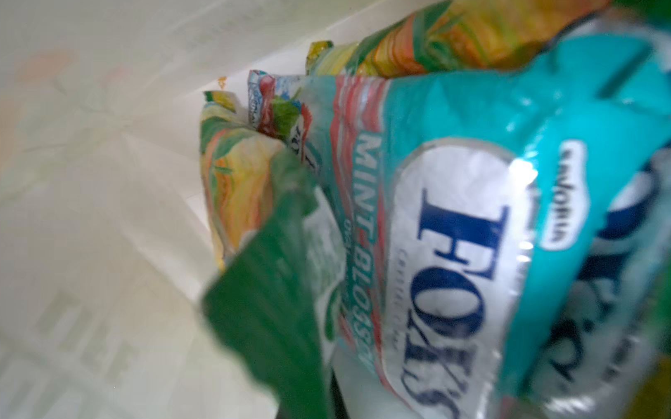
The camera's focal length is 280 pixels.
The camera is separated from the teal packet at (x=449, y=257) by 65 mm.
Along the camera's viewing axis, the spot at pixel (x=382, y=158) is 70 mm out.
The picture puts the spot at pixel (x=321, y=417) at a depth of 63 mm.
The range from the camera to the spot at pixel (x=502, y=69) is 64 mm.
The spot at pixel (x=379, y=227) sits 75 mm from the camera.
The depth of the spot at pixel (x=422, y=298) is 72 mm.
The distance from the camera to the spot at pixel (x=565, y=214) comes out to 56 mm.
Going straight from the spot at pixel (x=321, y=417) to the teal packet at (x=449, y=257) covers 44 mm.
